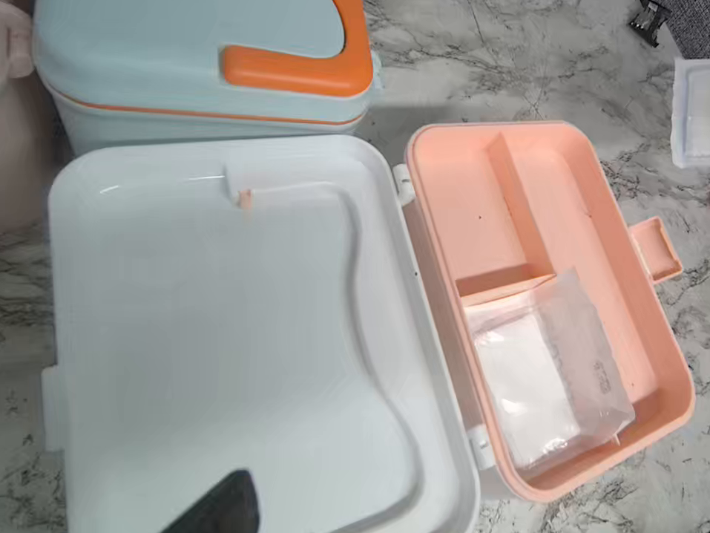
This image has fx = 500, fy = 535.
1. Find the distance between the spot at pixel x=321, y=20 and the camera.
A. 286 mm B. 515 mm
A
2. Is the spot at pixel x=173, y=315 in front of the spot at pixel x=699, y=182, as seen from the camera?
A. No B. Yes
B
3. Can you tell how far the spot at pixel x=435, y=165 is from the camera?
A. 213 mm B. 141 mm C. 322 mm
C
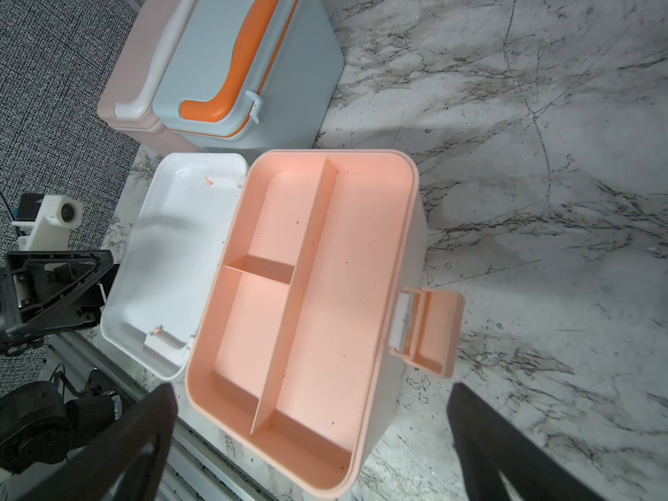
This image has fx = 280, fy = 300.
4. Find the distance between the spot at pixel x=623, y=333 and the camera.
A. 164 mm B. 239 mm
B
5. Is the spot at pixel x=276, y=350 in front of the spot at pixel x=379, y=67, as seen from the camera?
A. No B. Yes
B
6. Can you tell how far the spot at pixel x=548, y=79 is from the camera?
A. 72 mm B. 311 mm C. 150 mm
B
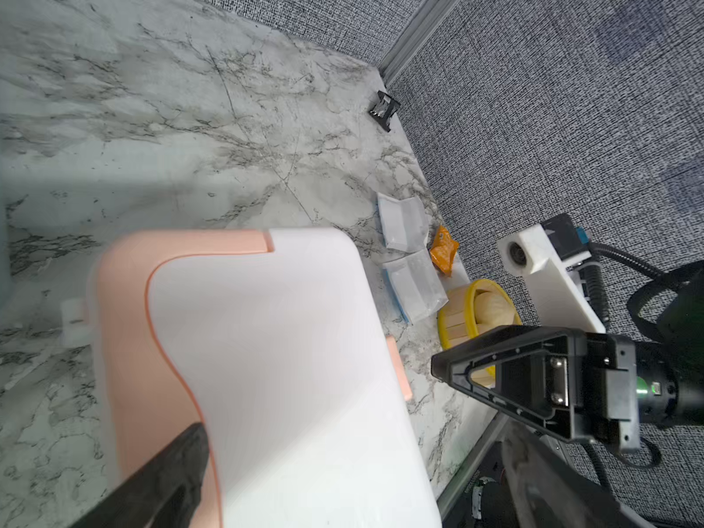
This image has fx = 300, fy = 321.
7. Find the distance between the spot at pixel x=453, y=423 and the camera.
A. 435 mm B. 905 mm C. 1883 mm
A
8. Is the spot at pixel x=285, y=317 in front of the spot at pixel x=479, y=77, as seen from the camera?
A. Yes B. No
A
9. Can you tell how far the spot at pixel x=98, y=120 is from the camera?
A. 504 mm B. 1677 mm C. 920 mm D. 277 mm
D
